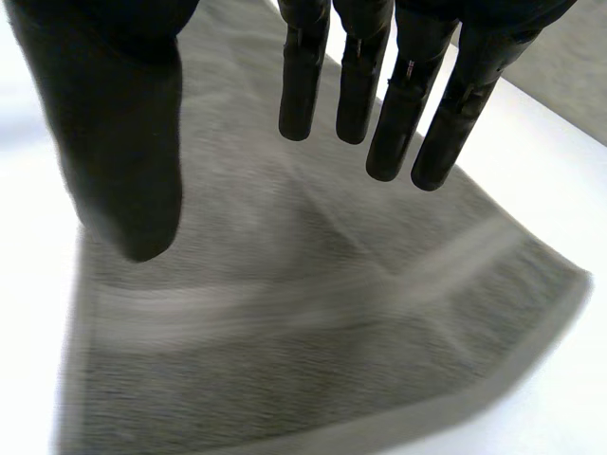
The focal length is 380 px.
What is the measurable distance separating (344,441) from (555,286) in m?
0.243

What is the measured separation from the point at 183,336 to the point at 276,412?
2.42 inches

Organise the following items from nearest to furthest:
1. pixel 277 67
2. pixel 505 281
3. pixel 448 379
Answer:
1. pixel 448 379
2. pixel 505 281
3. pixel 277 67

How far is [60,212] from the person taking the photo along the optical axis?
22.8 cm

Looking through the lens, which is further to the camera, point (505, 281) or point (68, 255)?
point (505, 281)

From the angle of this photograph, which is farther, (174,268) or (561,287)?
(561,287)

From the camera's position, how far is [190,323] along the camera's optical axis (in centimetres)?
20.2

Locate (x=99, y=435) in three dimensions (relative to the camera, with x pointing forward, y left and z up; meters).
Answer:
(0.158, 0.086, -0.090)

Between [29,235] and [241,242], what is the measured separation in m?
0.122

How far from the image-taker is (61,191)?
23.9 cm

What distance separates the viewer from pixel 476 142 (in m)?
0.454

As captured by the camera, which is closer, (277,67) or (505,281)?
(505,281)

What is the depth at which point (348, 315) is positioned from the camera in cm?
23.4

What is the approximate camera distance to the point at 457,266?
29.4cm

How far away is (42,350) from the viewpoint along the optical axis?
177mm

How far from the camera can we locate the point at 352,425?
0.624 feet

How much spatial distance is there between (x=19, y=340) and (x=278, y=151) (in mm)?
222

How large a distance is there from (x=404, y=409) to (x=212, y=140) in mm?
238

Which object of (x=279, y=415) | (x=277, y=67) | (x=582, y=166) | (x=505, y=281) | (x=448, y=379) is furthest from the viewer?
(x=582, y=166)

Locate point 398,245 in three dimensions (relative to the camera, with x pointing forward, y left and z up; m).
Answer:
(0.290, -0.077, -0.017)

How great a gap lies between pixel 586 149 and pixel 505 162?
0.224 meters

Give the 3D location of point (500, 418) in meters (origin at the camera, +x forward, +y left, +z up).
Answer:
(0.217, -0.118, -0.114)

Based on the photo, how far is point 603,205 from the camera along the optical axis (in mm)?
453
